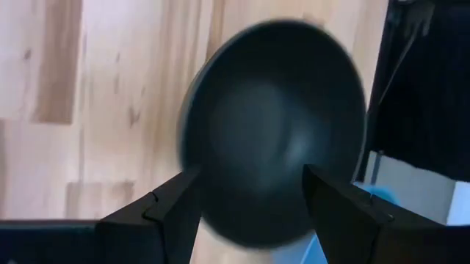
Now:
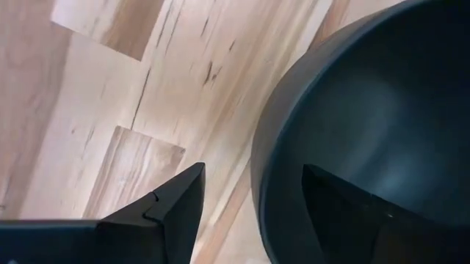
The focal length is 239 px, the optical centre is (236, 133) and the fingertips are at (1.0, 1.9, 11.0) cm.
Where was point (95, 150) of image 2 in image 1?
[53, 210]
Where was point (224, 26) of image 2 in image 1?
[132, 79]
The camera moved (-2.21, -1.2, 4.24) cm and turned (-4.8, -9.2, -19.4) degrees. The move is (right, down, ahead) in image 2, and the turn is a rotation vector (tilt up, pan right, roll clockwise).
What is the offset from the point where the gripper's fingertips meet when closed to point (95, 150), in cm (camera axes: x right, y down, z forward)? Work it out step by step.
In image 1: (53, 210)
Lens distortion: small
Without the rotation = (53, 210) rotated by (4.8, 9.2, 19.4) degrees = (99, 131)
Shift in y = 131 − 150 = -19 px
Pixels from centre = 131 − 133 = -2 px
Depth = (focal length × move down − pixels from centre × move ahead) / shift = (239 × (-1.2) − (-2) × 4.24) / (-19) = (-286.8 − (-8.48)) / (-19) = -278.32 / (-19) = 14.6 cm
Right of the camera = (x − centre x) × depth / focal length = (95 − 236) × 14.6 / 239 = -8.6 cm
Down from the camera = (y − centre y) × depth / focal length = (150 − 133) × 14.6 / 239 = 1.0 cm
Offset = (right, down, depth) − fingertips = (-8.6, 1.0, 14.6) − (1.0, 1.9, 11.0) = (-9.6, -0.9, 3.6) cm
If I closed now, would that point be between the fingertips? no
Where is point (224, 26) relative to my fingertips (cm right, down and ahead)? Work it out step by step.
In image 1: (132, 79)
Lens distortion: small
Without the rotation = (132, 79) rotated by (4.8, 9.2, 19.4) degrees = (198, 36)
Shift in x = 198 − 224 = -26 px
Pixels from centre = 198 − 236 = -38 px
Depth = (focal length × move right − pixels from centre × move ahead) / shift = (239 × (-2.21) − (-38) × 4.24) / (-26) = (-528.19 − (-161.12)) / (-26) = -367.07 / (-26) = 14.1 cm
Right of the camera = (x − centre x) × depth / focal length = (224 − 236) × 14.1 / 239 = -0.7 cm
Down from the camera = (y − centre y) × depth / focal length = (26 − 133) × 14.1 / 239 = -6.3 cm
Offset = (right, down, depth) − fingertips = (-0.7, -6.3, 14.1) − (1.0, 1.9, 11.0) = (-1.7, -8.2, 3.1) cm
If I closed now, would that point be between the fingertips? no
